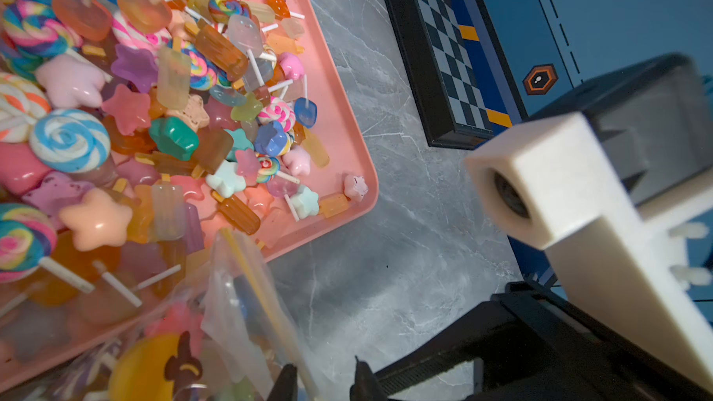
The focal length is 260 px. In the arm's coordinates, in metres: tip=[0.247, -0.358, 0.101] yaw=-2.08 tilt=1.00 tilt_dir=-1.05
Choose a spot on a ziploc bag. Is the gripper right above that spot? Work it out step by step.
Ziploc bag: pixel (159, 399)
Spot straight below the gripper: (241, 358)
Error right in the image ≈ -0.047 m
Error up in the image ≈ -0.007 m
Image right, in the arm's axes = (cos(yaw), sin(yaw)) = (cos(-2.08), sin(-2.08)) = (-0.487, -0.873)
Image up, in the arm's axes = (-sin(yaw), cos(yaw)) = (0.873, -0.487)
Move = error right × image right + error up × image up = -0.047 × (-0.487, -0.873) + (-0.007) × (0.873, -0.487) = (0.017, 0.044) m
Goal = tip + move = (0.247, -0.358) + (0.017, 0.044) = (0.264, -0.314) m
Length of the move = √(0.017² + 0.044²) = 0.047 m
Lined up (within 0.02 m)? 0.047 ≥ 0.02, so no
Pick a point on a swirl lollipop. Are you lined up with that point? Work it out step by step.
Swirl lollipop: pixel (70, 141)
Spot straight below the gripper: (241, 358)
Error right in the image ≈ -0.094 m
Error up in the image ≈ 0.087 m
Image right, in the arm's axes = (cos(yaw), sin(yaw)) = (cos(-2.08), sin(-2.08)) = (-0.487, -0.873)
Image up, in the arm's axes = (-sin(yaw), cos(yaw)) = (0.873, -0.487)
Move = error right × image right + error up × image up = -0.094 × (-0.487, -0.873) + 0.087 × (0.873, -0.487) = (0.122, 0.040) m
Goal = tip + move = (0.247, -0.358) + (0.122, 0.040) = (0.369, -0.318) m
Length of the move = √(0.122² + 0.040²) = 0.128 m
Lined up (within 0.02 m)? 0.128 ≥ 0.02, so no
